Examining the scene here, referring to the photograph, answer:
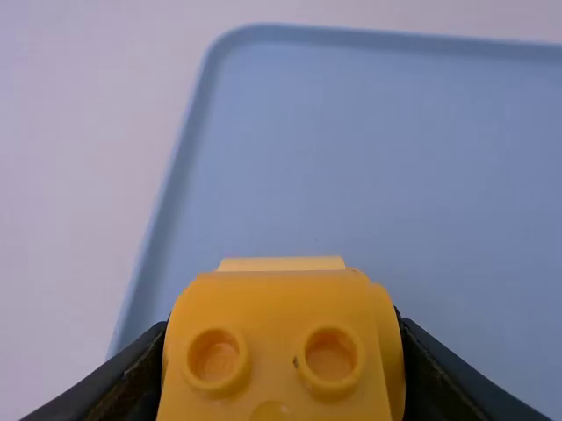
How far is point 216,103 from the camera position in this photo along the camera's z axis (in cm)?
19.4

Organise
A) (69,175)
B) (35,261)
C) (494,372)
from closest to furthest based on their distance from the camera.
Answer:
(494,372), (35,261), (69,175)

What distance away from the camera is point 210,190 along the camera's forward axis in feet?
0.543

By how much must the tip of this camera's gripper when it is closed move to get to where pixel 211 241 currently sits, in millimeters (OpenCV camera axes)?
(-32, -23, 58)

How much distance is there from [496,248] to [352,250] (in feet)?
0.212

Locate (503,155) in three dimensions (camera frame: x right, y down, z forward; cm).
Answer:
(11.5, -3.1, 17.7)

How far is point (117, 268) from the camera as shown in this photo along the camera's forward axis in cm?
15.0

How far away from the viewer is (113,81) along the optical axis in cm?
20.7

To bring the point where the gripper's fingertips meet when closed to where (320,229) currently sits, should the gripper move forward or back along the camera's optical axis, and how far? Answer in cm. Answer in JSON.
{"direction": "forward", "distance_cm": 6.2}

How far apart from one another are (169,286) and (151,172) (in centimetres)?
6.4

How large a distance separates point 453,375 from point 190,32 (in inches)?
9.70

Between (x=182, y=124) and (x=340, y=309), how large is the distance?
0.152 m

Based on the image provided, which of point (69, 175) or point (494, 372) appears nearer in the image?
point (494, 372)

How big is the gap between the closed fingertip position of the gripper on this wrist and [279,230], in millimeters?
67

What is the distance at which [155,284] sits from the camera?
14.3cm

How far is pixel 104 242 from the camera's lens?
0.511 feet

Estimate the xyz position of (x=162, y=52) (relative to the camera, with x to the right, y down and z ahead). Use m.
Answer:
(-0.078, -0.105, 0.221)

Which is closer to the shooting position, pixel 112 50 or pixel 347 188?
pixel 347 188

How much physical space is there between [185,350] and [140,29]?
0.789ft

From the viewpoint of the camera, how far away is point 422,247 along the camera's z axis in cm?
15.2

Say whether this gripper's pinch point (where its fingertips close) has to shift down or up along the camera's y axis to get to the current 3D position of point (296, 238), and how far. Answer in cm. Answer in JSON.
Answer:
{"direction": "up", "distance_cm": 2.4}

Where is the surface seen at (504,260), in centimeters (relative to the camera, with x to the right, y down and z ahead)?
(9.7, 2.0, 14.9)

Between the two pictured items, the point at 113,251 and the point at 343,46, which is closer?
the point at 113,251

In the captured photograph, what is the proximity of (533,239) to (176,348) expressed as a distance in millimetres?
161

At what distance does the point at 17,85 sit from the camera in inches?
8.06

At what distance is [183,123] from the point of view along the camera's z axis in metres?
0.184

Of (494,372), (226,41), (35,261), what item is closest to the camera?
(494,372)
